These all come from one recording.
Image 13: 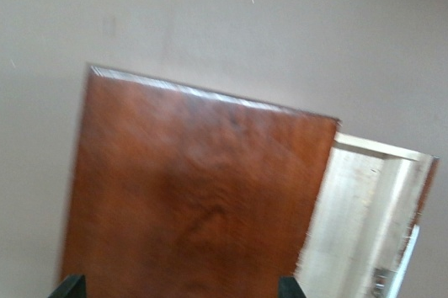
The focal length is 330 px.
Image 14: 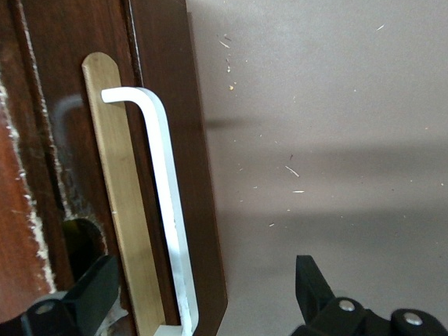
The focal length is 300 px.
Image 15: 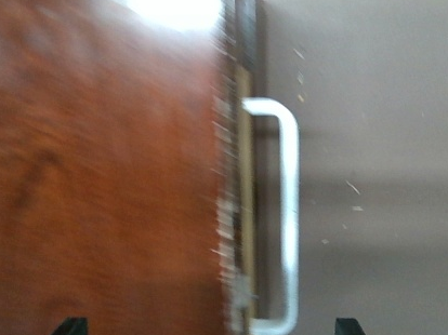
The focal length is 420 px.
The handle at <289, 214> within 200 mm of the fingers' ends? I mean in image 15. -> Yes
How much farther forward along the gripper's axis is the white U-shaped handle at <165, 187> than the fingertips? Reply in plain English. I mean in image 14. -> Close to 9 mm.
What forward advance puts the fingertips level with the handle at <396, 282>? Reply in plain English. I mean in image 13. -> 214 mm along the approach axis.
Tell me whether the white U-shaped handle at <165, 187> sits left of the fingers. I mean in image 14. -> Yes
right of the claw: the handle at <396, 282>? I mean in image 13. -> Yes
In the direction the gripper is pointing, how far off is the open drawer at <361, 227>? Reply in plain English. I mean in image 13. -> The open drawer at <361, 227> is 265 mm ahead.
